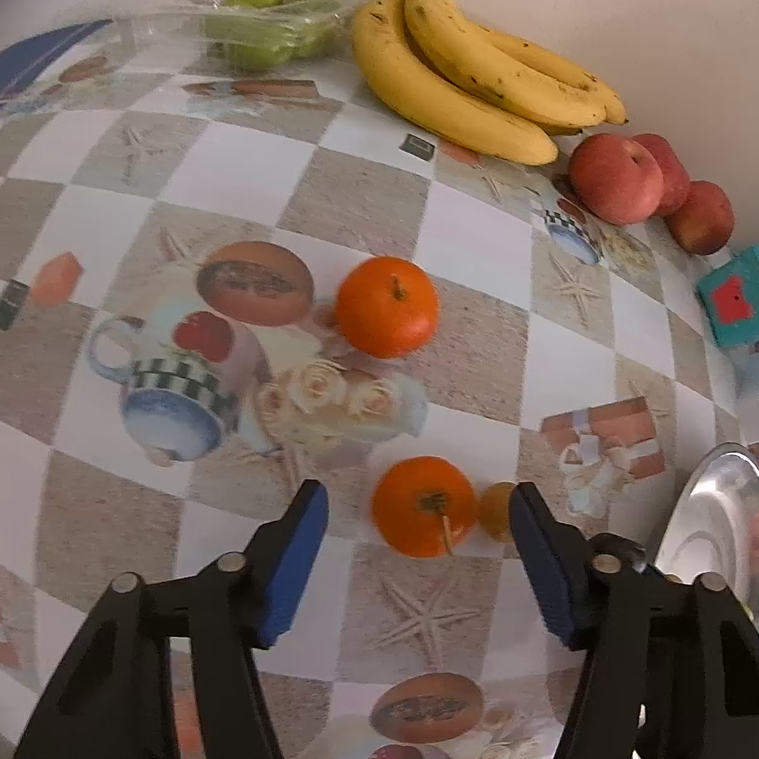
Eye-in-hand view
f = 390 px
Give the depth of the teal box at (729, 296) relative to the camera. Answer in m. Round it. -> Close to 0.26 m.
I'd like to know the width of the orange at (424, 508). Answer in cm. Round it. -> I'd estimate 4 cm.
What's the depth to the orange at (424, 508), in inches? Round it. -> Close to 5 in.
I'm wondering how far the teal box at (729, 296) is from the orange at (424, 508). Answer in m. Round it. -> About 0.34 m, straight-line.
